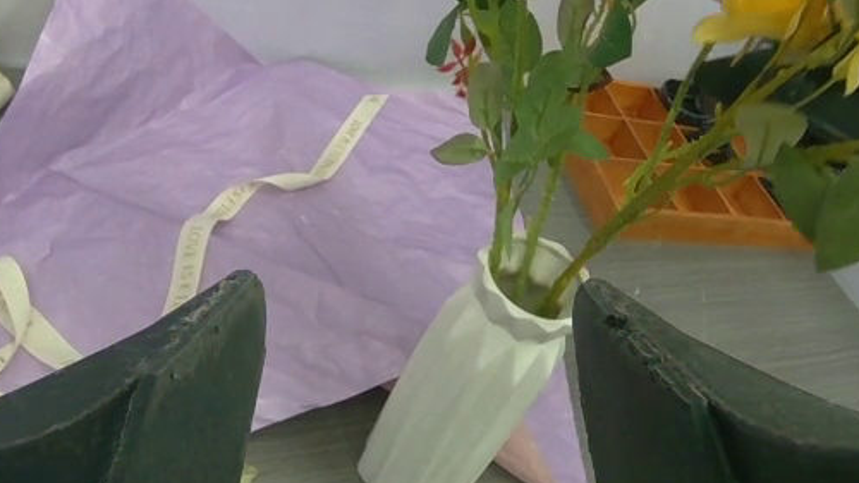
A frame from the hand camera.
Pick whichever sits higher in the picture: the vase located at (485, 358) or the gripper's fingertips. The gripper's fingertips are higher in the picture.
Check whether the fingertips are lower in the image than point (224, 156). Yes.
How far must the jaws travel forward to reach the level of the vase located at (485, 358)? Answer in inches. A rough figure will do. 5 in in the pointing direction.
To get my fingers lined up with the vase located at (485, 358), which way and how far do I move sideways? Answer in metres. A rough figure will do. About 0.03 m right, I think.
